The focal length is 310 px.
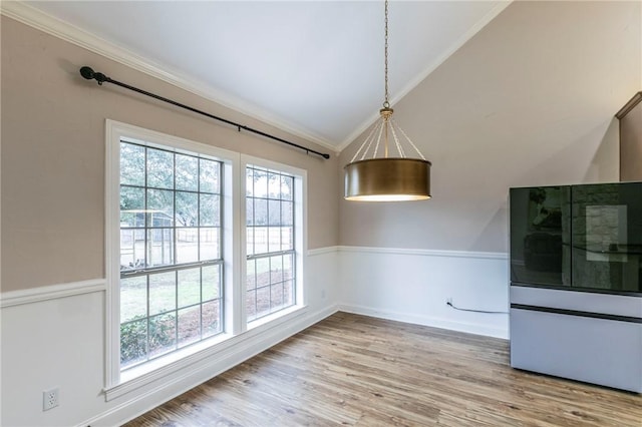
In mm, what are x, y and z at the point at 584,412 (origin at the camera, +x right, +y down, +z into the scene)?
(2002, 1514, 2340)

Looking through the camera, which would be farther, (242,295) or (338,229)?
(338,229)

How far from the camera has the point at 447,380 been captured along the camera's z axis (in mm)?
2801

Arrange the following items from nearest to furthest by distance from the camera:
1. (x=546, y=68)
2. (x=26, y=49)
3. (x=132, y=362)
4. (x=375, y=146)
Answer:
1. (x=26, y=49)
2. (x=132, y=362)
3. (x=546, y=68)
4. (x=375, y=146)

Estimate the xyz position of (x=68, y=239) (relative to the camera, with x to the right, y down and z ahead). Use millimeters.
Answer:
(-1620, 164, 1977)

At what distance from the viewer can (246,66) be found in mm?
2836

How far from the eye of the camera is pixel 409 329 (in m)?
4.09

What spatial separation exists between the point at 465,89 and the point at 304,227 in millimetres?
2752

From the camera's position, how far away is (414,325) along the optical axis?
4.25 metres

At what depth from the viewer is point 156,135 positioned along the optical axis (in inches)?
95.9

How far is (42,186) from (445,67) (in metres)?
4.35

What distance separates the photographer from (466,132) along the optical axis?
399cm

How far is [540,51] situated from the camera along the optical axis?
3541 mm

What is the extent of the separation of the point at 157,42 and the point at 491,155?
3731 mm

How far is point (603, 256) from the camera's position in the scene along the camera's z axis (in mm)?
2688

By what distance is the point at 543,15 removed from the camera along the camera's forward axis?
11.4 feet

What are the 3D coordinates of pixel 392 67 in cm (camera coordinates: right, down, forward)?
(88, -180, 379)

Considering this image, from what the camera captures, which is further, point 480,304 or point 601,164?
point 480,304

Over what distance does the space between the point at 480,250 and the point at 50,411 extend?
4272mm

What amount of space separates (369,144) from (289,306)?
8.54 ft

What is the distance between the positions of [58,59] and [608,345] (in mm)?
4696

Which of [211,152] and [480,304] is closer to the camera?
[211,152]

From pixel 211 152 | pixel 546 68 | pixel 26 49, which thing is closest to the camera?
pixel 26 49
